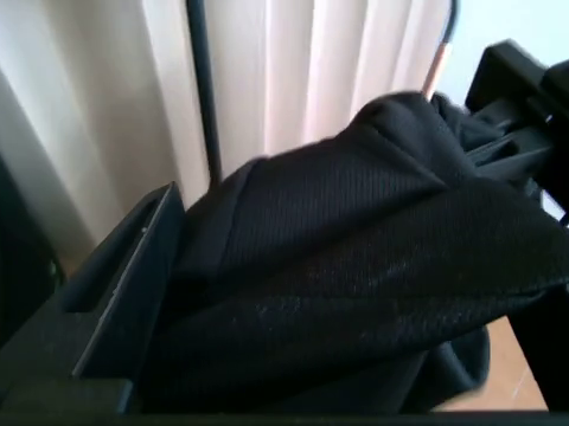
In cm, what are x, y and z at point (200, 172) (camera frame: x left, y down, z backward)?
(16.8, -8.3, -78.4)

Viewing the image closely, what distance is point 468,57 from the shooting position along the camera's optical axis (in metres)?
1.25

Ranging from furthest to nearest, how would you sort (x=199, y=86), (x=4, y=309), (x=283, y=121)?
(x=283, y=121) → (x=199, y=86) → (x=4, y=309)

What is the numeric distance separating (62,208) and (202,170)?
0.26m

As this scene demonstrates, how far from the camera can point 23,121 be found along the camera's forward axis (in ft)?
1.68

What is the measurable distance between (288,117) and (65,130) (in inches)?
18.44

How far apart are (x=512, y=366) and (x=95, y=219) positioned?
4.228 feet

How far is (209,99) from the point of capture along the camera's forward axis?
0.65 meters

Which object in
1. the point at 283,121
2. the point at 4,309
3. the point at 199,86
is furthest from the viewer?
the point at 283,121

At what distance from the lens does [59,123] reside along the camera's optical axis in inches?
21.76

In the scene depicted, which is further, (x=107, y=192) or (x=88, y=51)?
(x=107, y=192)

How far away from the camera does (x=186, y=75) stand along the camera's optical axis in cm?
64.2

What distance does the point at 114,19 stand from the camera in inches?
20.65

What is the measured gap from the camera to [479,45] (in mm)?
1218

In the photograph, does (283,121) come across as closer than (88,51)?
No

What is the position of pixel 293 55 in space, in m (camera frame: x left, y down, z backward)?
(-0.018, -0.326, -0.789)

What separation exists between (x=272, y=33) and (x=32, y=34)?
40.5cm

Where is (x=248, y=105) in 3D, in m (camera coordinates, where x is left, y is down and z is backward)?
(0.074, -0.220, -0.793)

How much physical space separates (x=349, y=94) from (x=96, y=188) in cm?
62.8

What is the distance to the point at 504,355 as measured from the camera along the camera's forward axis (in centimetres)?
122.4

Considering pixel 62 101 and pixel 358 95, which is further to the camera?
pixel 358 95

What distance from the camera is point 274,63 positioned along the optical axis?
30.74 inches

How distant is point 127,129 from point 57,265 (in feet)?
0.84
